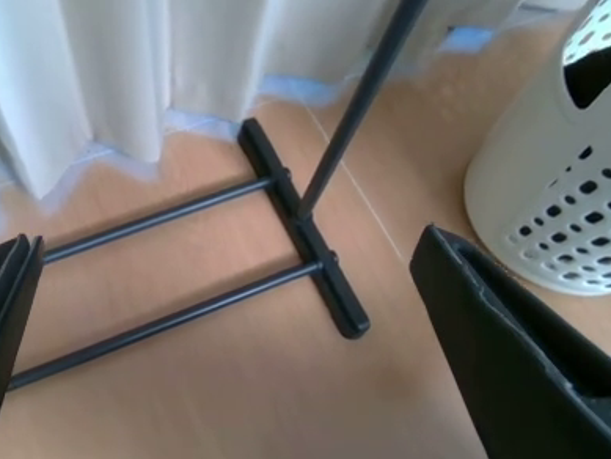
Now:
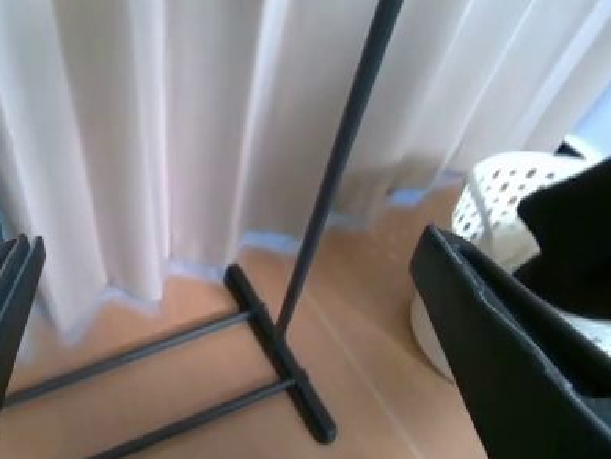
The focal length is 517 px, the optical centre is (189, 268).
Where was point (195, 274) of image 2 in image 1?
[202, 129]
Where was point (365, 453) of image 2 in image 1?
[399, 348]
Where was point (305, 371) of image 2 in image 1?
[334, 254]
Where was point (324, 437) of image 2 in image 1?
[353, 332]
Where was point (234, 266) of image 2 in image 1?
[251, 121]
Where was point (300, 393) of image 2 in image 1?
[328, 280]
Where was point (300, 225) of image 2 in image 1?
[337, 69]
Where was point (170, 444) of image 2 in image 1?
[171, 335]
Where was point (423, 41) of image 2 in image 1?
out of view
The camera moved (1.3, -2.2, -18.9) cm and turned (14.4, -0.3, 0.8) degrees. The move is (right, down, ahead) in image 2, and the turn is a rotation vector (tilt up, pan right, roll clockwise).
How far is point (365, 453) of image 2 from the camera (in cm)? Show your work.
In image 1: (399, 348)
Lens distortion: small
Without the rotation = (399, 348) rotated by (-14.4, 0.3, -0.8) degrees = (420, 487)
Parallax in x = 420 − 365 = 55 px
Pixels from centre = 420 − 189 = 231 px
Depth = (focal length × move right − pixels from centre × move ahead) / parallax = (517 × 1.3 − 231 × (-18.9)) / 55 = (672.1 − (-4365.9)) / 55 = 5038 / 55 = 91.6 cm
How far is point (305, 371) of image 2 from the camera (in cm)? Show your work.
In image 1: (334, 254)
Lens distortion: small
Without the rotation = (334, 254) rotated by (-14.4, 0.3, -0.8) degrees = (341, 384)
Parallax in x = 341 − 305 = 36 px
Pixels from centre = 341 − 189 = 152 px
Depth = (focal length × move right − pixels from centre × move ahead) / parallax = (517 × 1.3 − 152 × (-18.9)) / 36 = (672.1 − (-2872.8)) / 36 = 3544.9 / 36 = 98.5 cm
